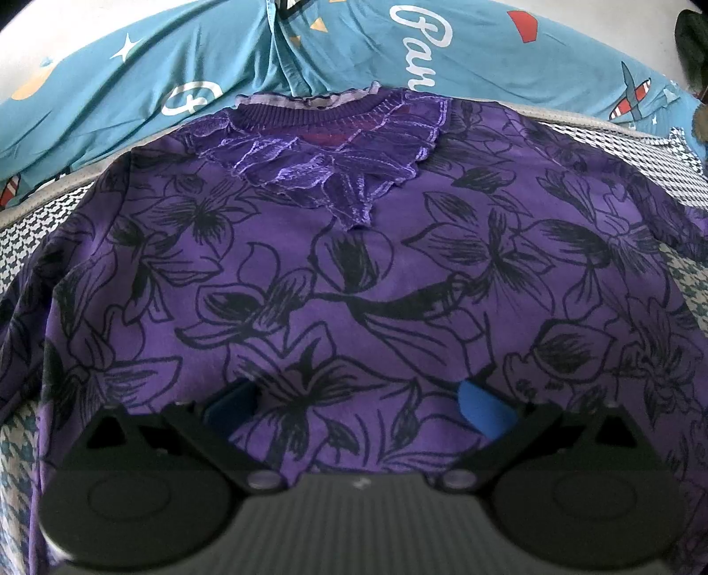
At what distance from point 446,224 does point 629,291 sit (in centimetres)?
14.9

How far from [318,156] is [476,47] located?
0.295 meters

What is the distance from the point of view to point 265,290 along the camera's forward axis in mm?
178

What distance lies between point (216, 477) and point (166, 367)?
0.113 meters

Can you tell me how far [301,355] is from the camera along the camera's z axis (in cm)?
15.8

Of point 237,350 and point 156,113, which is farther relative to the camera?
point 156,113

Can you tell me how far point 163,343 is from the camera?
0.156 m

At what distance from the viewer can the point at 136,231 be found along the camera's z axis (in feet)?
0.648

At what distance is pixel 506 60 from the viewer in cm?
33.3

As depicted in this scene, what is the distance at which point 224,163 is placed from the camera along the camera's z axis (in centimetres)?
24.7

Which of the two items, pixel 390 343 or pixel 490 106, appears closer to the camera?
pixel 390 343

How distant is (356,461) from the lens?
0.132 metres

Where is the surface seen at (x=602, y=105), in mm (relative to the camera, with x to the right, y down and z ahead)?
(424, -363, 393)

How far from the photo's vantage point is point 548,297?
185 mm

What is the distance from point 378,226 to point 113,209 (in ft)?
0.688

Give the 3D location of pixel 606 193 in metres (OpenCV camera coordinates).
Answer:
(0.217, -0.105, 0.228)

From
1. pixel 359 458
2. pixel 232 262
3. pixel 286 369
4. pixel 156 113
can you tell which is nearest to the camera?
pixel 359 458

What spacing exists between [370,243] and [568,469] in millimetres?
165

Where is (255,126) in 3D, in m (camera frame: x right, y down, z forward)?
(-0.105, -0.179, 0.278)

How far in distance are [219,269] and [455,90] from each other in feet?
1.218

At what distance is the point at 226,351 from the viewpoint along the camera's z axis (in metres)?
0.157

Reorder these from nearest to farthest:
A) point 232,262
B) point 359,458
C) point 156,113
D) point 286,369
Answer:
point 359,458, point 286,369, point 232,262, point 156,113
